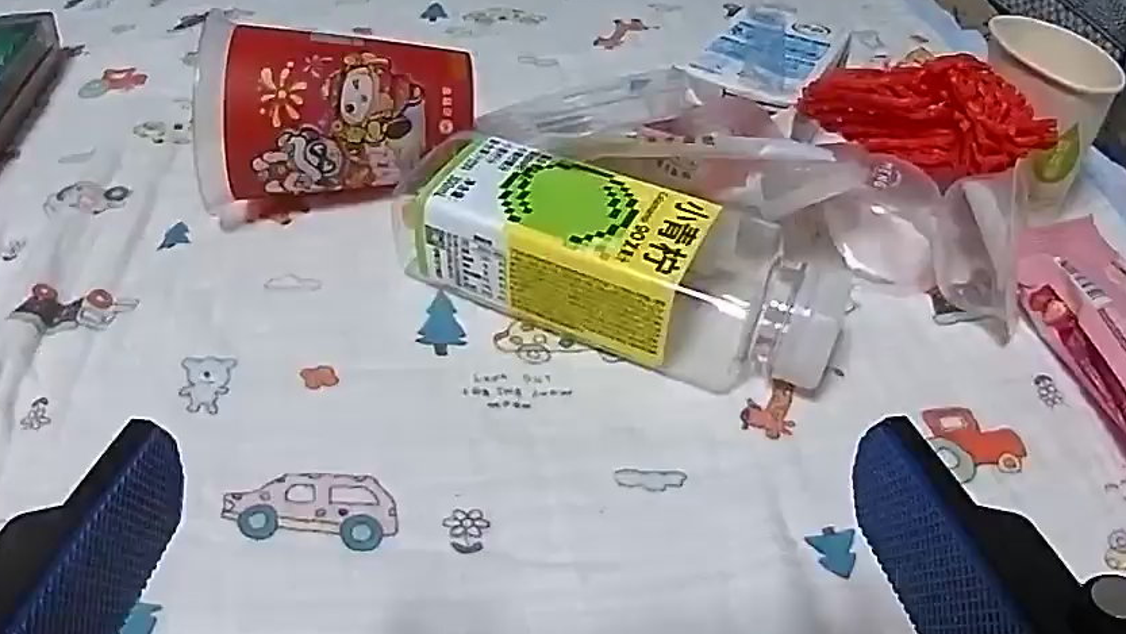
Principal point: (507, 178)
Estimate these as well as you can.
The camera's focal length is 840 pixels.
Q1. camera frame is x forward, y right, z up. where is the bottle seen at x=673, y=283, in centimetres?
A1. (26.0, 5.2, -2.9)

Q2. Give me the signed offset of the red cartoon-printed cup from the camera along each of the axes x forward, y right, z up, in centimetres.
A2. (32.9, -8.2, 3.0)

